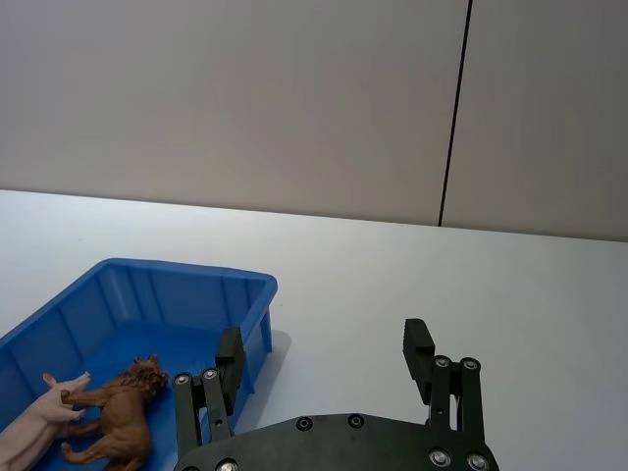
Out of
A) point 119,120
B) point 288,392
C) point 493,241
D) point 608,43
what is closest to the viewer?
point 288,392

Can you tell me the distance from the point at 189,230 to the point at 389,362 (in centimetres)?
35.6

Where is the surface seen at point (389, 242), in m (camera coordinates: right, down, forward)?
(0.103, 0.009, 0.522)

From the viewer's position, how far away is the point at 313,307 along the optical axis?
416mm

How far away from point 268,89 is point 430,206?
282 mm

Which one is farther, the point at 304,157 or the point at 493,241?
the point at 304,157

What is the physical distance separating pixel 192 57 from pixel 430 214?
402 millimetres

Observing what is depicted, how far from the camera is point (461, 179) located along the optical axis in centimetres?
52.7

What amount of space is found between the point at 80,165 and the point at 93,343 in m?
0.430

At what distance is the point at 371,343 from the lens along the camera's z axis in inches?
14.59

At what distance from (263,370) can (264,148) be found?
0.341m

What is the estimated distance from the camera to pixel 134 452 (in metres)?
0.258

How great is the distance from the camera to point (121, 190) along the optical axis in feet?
2.198

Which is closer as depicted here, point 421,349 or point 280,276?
point 421,349

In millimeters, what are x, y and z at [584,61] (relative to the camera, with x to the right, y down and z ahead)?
(302, -194, 425)

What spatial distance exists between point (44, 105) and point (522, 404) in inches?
29.96

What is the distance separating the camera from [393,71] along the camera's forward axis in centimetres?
48.3

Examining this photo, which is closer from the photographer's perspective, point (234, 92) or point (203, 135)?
point (234, 92)

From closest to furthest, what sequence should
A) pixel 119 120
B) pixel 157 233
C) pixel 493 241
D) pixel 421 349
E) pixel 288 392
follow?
pixel 421 349 < pixel 288 392 < pixel 493 241 < pixel 157 233 < pixel 119 120

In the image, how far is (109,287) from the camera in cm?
36.8

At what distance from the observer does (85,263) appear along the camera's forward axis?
50.3 centimetres

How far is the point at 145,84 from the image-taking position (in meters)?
0.564

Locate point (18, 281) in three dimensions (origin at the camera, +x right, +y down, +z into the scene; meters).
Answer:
(-0.364, 0.056, 0.473)
